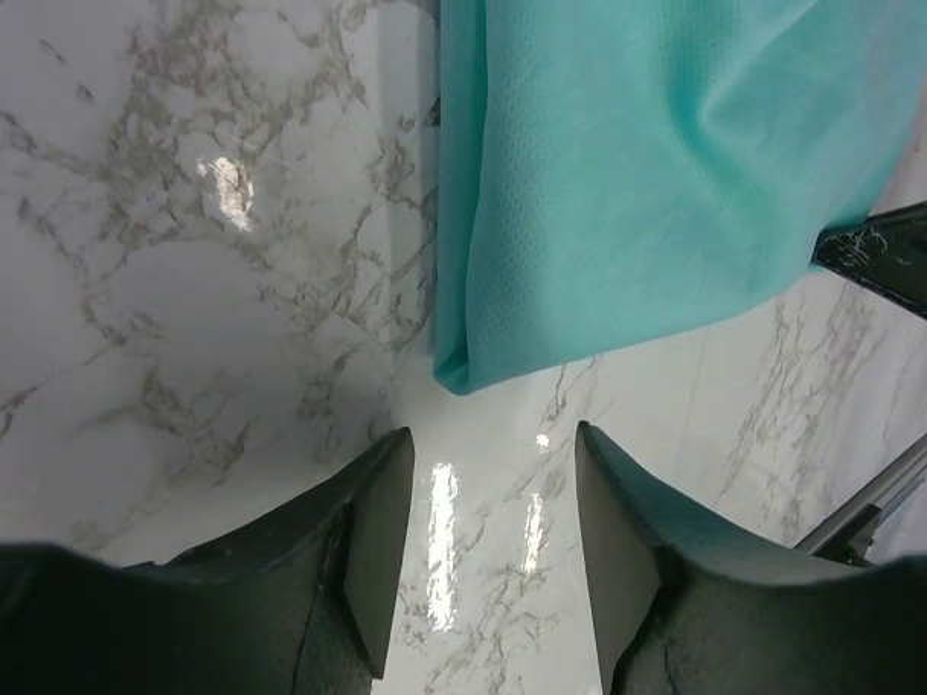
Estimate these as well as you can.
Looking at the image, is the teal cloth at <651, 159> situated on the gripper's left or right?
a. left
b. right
b
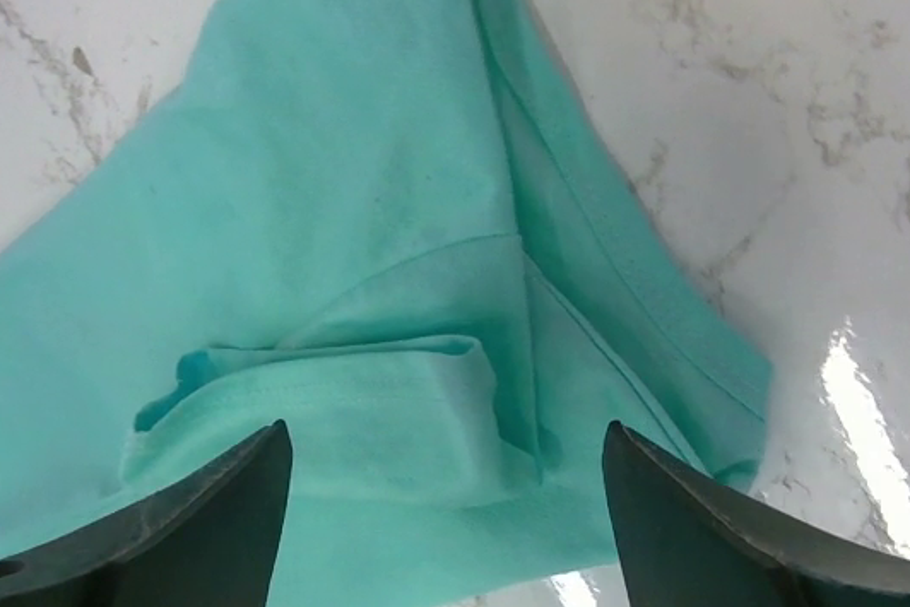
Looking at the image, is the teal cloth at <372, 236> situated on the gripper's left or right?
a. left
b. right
a
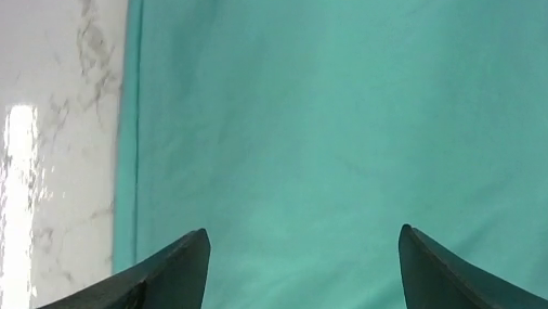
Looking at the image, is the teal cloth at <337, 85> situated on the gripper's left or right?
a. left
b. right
b
